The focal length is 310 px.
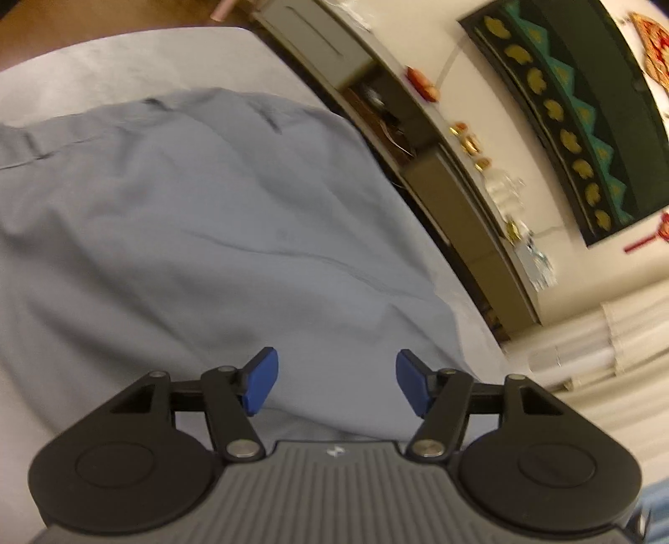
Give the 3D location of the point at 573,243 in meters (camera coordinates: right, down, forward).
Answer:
(1.452, -0.271, 1.488)

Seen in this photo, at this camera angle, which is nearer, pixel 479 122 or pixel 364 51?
pixel 364 51

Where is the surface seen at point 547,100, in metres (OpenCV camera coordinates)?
(1.035, -0.914, 1.058)

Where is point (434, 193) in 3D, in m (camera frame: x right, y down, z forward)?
(0.458, -0.436, 1.343)

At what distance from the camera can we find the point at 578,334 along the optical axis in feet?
4.858

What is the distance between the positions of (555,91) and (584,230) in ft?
2.596

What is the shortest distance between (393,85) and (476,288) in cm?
116.2

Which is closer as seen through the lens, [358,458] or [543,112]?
[358,458]

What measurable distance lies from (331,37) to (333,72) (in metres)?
0.177

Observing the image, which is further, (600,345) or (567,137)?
(600,345)

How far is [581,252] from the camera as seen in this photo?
1485mm

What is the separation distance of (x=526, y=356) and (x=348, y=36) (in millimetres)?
2050

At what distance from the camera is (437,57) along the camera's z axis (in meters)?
1.210

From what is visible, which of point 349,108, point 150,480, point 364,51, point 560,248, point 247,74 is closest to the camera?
point 150,480

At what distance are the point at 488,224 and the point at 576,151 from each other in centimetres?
67.5

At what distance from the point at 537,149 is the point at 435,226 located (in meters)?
0.747

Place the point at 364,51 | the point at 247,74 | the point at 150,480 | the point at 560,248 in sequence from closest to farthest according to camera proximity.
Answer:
the point at 150,480 → the point at 247,74 → the point at 364,51 → the point at 560,248

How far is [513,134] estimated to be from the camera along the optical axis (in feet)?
4.291

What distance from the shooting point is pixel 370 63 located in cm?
109.8

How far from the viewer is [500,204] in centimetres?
145.3

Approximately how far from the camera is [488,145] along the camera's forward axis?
1.409 m

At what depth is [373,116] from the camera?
50.80 inches

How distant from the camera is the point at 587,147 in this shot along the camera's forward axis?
1.082 meters
